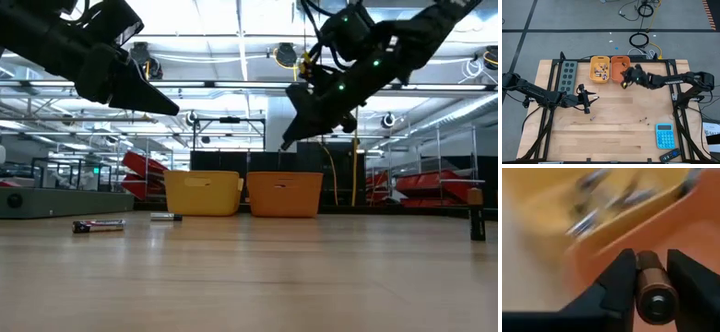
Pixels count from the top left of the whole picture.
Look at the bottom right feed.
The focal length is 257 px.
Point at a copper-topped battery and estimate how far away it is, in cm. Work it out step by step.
Pixel: (653, 292)
Endpoints: (637, 287), (673, 287)
Size in pixels = 673 - 637 = 36 px
True size ≈ 1.1 cm
Depth = focal length × true size / size in pixels = 257 × 1.1 / 36 = 7.9 cm
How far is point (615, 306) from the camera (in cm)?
6.1
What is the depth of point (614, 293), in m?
0.067
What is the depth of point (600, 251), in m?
0.219
